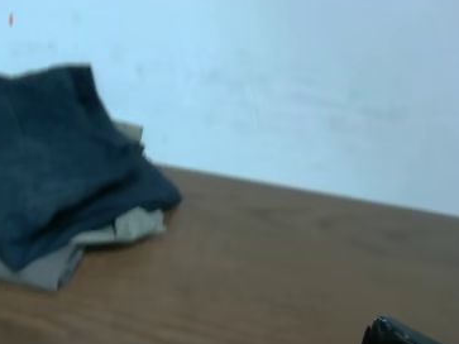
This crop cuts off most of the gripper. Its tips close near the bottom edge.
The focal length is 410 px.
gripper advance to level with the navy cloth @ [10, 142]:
34.7 centimeters.
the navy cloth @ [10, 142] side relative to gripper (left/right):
Left.
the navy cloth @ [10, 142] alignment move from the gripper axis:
17.3 centimeters left; 6.9 centimeters down.
